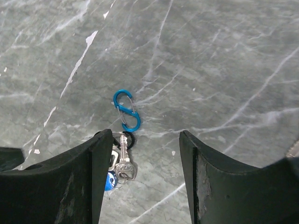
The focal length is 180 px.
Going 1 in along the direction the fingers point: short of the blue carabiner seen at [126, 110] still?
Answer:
yes
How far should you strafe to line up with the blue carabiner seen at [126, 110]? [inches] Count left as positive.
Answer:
1.1
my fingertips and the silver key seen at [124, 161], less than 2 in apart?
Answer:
no
